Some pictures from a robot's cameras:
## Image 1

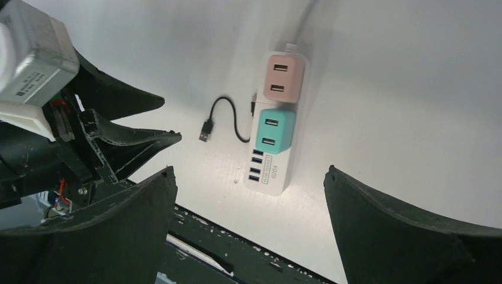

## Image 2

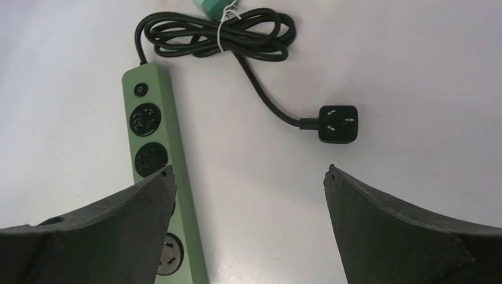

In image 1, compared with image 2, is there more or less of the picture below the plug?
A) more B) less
A
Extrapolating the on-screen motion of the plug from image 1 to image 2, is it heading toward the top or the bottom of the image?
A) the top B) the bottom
B
